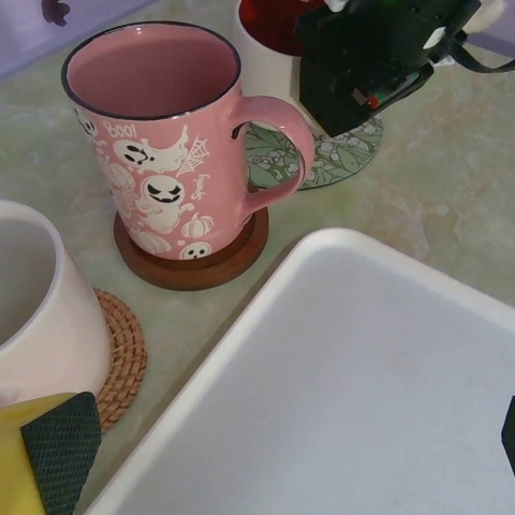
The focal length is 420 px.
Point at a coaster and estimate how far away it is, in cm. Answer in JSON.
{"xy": [117, 394], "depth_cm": 23.5}
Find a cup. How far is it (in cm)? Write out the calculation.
Location: (152, 88)
Edges: (150, 23), (240, 232)
Size in pixels = sqrt((240 - 150)**2 + (232 - 23)**2) = 228 px
Real size ~ 13.1 cm
Distance = focal length * real size / size in pixels = 420 * 13.1 / 228 = 24.1 cm
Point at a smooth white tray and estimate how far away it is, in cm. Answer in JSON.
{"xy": [353, 396], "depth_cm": 24.3}
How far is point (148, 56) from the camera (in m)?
0.24
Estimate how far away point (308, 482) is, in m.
0.22
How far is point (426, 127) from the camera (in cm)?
39.4
